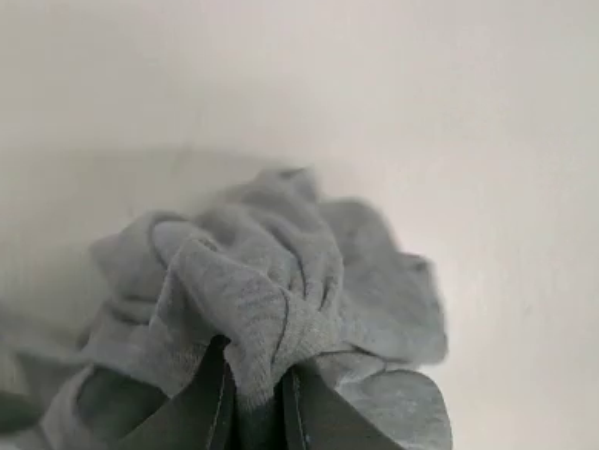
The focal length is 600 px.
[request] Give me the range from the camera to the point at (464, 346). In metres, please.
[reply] around 0.352 metres
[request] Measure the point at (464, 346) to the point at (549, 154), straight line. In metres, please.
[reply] around 0.132 metres
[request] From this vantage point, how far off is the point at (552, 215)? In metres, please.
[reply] around 0.378 metres
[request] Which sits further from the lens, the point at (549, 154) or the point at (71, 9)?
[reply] the point at (549, 154)
